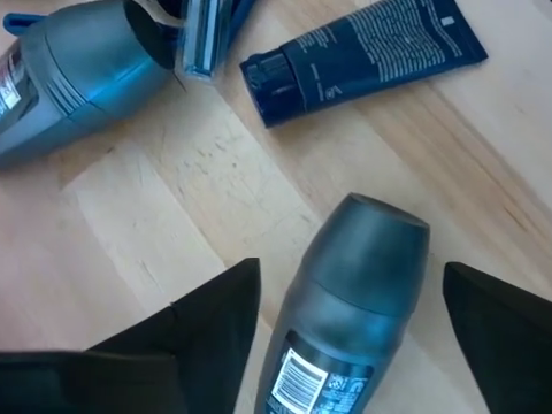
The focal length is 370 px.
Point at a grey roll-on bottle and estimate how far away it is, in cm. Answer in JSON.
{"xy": [353, 293], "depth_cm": 12.1}
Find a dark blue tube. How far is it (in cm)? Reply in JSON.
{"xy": [362, 58], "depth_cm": 15.2}
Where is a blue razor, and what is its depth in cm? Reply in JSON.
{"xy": [207, 35], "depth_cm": 16.1}
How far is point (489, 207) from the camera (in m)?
0.163
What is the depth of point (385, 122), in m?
0.170
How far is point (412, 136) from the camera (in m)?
0.169
